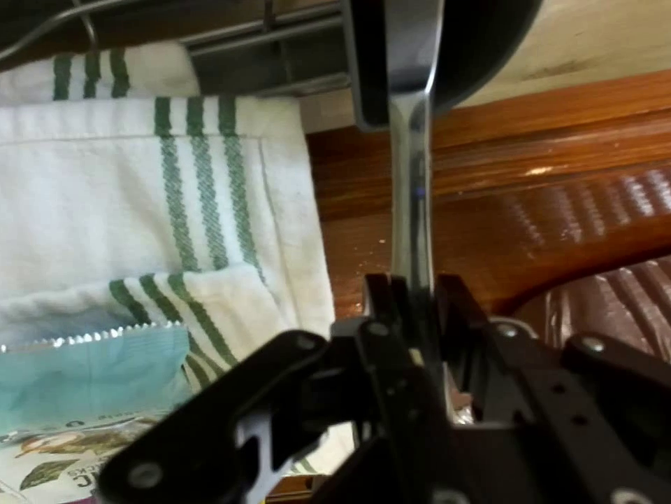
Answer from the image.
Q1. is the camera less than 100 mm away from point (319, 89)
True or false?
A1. false

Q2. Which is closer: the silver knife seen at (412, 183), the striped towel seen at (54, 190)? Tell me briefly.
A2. Looks like the silver knife.

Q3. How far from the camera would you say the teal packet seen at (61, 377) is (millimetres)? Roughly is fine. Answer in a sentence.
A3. Its depth is about 182 mm.

